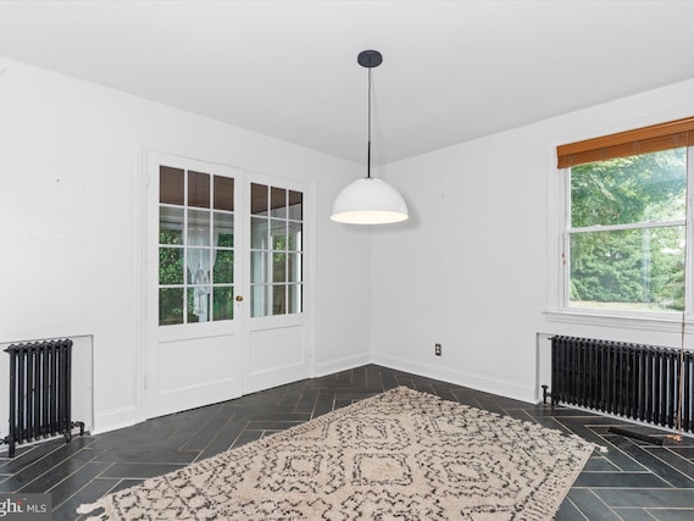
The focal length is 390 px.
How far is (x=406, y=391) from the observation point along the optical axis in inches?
157

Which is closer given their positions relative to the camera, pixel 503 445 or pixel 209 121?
pixel 503 445

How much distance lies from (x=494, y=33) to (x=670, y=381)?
2814mm

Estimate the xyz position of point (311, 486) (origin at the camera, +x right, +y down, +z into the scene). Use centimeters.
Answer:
(-20, 129, 223)

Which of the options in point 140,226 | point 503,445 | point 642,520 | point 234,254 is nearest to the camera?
point 642,520

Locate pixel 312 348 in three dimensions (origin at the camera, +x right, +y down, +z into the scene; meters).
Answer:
(-0.39, 1.01, 4.52)

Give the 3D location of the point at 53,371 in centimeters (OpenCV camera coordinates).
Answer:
(-205, 78, 278)

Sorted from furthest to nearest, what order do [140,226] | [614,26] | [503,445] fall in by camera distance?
[140,226] > [503,445] > [614,26]

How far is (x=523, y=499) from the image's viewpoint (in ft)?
6.81

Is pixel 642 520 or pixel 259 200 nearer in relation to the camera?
pixel 642 520

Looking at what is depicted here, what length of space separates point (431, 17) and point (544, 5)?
60 cm

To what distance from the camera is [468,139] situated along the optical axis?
4.15 metres

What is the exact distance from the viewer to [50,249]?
9.40 ft

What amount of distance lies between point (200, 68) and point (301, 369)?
3.10m

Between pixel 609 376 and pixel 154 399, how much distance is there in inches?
150

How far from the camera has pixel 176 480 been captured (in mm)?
2319

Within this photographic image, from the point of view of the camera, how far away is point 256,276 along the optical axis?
4.08 meters

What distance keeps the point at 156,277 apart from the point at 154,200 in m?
0.65

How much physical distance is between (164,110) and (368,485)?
3.30 meters

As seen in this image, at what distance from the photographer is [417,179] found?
15.5 ft

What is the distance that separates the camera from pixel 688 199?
291cm

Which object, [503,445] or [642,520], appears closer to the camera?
[642,520]

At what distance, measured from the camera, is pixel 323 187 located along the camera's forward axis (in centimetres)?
468
